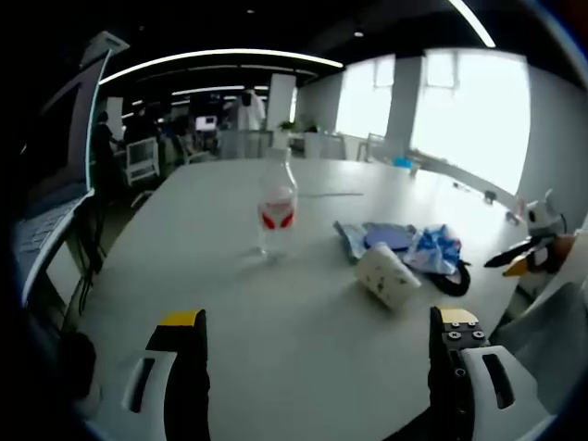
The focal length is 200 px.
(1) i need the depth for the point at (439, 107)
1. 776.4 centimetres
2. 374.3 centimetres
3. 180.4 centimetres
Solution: 3
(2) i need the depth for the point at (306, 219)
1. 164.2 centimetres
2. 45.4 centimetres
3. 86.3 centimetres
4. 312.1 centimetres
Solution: 2
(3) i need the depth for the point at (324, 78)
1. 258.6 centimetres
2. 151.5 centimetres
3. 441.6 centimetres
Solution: 3
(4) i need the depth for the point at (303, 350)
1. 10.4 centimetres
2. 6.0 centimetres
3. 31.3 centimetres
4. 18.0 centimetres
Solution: 4
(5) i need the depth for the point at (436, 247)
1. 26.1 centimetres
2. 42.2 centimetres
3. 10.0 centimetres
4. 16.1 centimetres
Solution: 1
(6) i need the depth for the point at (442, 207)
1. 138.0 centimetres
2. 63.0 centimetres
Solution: 2
